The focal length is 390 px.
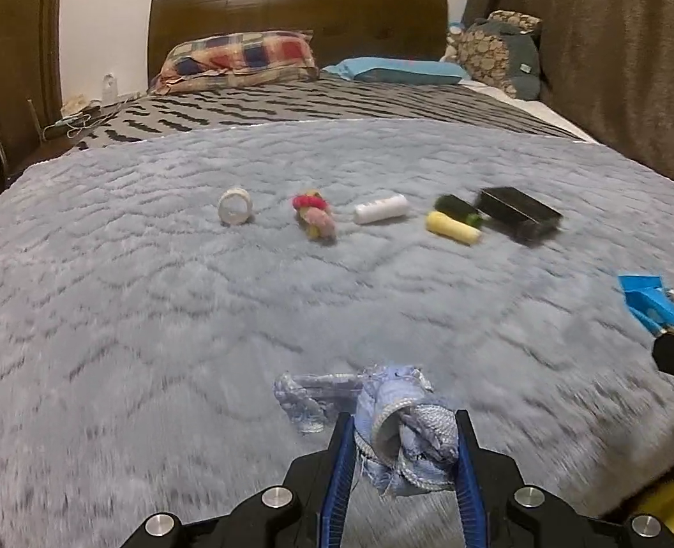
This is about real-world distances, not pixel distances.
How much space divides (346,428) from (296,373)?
118 millimetres

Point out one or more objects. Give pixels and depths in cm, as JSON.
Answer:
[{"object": "black box", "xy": [519, 213], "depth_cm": 34.1}, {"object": "white spool", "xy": [381, 207], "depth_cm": 37.5}, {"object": "yellow spool", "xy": [454, 227], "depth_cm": 34.9}, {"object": "grey fuzzy blanket", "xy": [148, 310], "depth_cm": 26.5}, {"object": "pink-yellow toy", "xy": [314, 213], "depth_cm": 33.8}, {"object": "white tape roll", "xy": [234, 206], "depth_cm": 37.2}]

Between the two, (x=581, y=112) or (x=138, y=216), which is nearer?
(x=138, y=216)

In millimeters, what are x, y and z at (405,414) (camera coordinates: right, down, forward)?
(19, 39, 104)

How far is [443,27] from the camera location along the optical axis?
1724 millimetres

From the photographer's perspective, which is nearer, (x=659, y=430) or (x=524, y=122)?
(x=659, y=430)

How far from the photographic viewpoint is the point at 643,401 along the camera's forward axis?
0.207m

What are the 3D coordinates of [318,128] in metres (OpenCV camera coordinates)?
(-0.041, -0.269, 0.697)

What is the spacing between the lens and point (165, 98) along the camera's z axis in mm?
1291

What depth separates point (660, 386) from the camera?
212 millimetres

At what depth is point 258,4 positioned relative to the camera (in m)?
1.525

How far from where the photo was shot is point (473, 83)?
5.251 feet

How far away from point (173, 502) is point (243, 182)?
0.382 metres

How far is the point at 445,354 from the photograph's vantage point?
9.08 inches

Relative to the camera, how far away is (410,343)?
0.784 ft

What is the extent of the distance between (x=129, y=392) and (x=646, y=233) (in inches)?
22.92

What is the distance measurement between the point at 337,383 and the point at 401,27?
204.5 centimetres
